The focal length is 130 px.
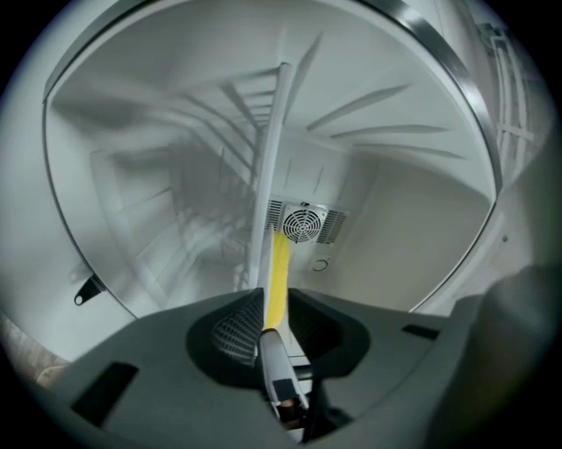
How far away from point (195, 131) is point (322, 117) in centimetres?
20.2

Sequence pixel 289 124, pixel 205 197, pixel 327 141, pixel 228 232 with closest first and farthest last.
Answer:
1. pixel 289 124
2. pixel 327 141
3. pixel 205 197
4. pixel 228 232

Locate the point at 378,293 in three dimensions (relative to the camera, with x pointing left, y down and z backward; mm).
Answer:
(-181, 130, -204)

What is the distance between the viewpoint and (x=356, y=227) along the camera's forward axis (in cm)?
29.1

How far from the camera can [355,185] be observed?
242 millimetres

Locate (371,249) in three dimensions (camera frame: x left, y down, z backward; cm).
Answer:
(-18.4, 5.0, -24.5)

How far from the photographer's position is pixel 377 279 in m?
0.215

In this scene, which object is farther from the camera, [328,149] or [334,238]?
[334,238]

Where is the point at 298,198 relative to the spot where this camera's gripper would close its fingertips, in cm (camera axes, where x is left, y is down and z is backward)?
(-2.2, -10.5, -14.0)

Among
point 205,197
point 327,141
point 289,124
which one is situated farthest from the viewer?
point 205,197

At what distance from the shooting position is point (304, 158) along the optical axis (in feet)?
0.692

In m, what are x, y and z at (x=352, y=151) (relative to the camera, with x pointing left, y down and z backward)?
(-0.125, -0.133, -0.203)

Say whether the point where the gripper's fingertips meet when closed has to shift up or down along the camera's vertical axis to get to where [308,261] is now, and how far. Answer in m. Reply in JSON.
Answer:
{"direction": "down", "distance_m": 0.045}

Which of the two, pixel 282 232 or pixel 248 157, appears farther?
pixel 282 232

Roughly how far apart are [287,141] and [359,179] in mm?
158

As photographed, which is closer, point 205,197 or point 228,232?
point 205,197

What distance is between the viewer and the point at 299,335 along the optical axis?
0.087m

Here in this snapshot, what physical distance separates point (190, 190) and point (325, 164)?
0.840 feet

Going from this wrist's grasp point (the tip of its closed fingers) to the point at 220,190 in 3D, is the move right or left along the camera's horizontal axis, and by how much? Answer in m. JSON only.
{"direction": "left", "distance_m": 0.123}

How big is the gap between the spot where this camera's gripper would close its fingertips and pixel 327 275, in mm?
313

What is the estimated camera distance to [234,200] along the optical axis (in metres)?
0.243

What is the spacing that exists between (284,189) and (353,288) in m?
0.271

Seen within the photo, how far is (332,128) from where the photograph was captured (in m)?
0.127

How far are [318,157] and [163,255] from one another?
0.330 metres

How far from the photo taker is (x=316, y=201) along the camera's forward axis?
25.5 cm

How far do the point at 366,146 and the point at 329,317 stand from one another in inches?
8.22

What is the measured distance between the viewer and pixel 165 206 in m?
0.188
